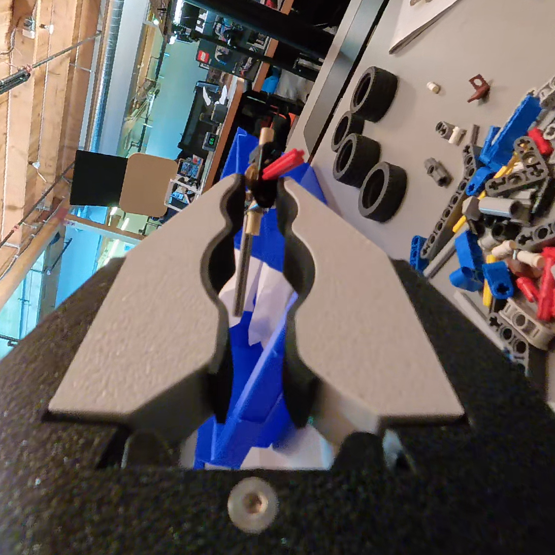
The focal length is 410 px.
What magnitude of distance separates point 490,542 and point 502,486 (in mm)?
11

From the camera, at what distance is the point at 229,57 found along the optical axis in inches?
61.77

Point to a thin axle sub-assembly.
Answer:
[247,233]

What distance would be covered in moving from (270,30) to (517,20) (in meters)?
0.647

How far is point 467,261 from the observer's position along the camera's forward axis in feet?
0.649

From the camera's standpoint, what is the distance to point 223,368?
0.252 ft

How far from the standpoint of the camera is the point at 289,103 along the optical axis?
77.57 inches

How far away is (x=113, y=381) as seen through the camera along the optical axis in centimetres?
7.0

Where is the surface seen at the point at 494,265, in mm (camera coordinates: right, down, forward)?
(90, -7, 177)

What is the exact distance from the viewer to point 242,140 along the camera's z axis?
44.5cm

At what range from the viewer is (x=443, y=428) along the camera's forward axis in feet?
0.222

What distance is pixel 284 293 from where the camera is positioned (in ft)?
1.324

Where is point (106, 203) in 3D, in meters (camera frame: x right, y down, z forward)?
(-0.856, -0.386, 1.961)

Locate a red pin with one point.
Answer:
[282, 163]
